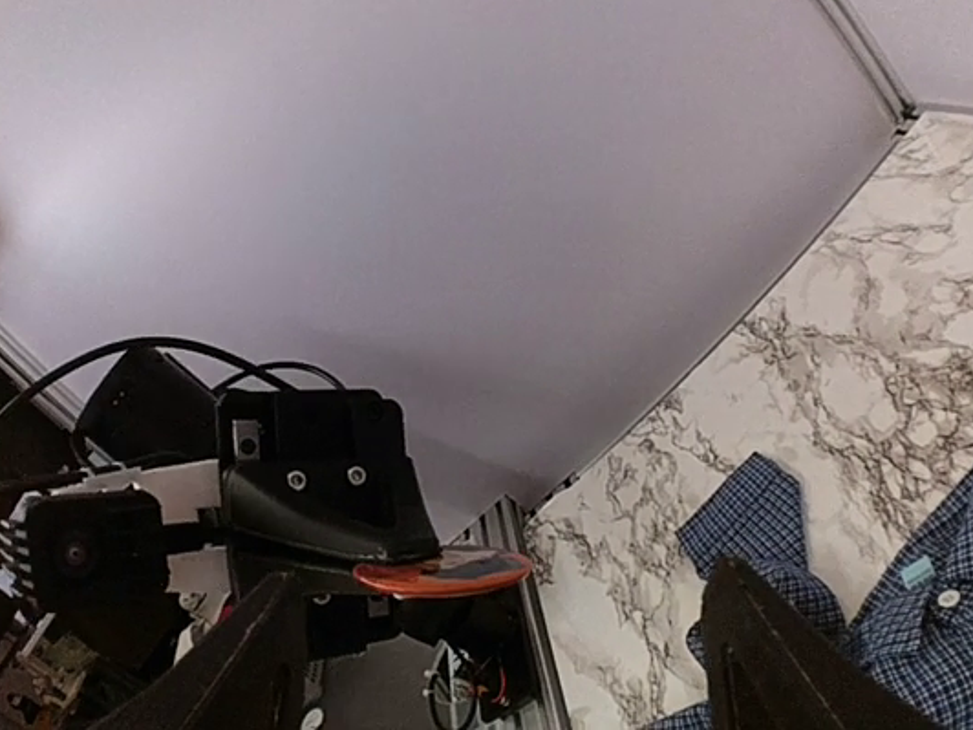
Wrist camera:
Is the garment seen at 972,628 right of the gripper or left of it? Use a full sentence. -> Relative to the gripper, the garment seen at 972,628 is on the right.
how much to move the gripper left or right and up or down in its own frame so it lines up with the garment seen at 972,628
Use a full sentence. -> The alignment correction needed for the garment seen at 972,628 in the gripper frame is 22.7 centimeters right and 14.9 centimeters down.
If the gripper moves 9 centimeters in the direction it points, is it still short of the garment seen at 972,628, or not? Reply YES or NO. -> NO
